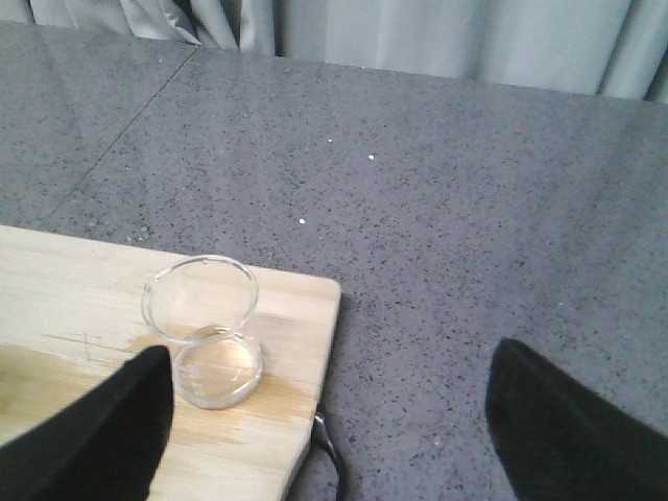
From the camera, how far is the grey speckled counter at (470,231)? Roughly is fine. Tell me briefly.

Roughly 15 inches from the viewpoint.

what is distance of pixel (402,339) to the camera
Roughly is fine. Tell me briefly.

Close to 12 inches.

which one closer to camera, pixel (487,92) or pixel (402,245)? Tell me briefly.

The closer one is pixel (402,245).

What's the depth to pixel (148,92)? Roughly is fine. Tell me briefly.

20 inches or so.

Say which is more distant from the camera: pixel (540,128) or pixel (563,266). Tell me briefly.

Pixel (540,128), it's more distant.

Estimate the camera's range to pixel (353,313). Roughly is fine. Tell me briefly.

Looks like 13 inches.

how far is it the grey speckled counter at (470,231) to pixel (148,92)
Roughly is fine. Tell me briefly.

approx 13 inches

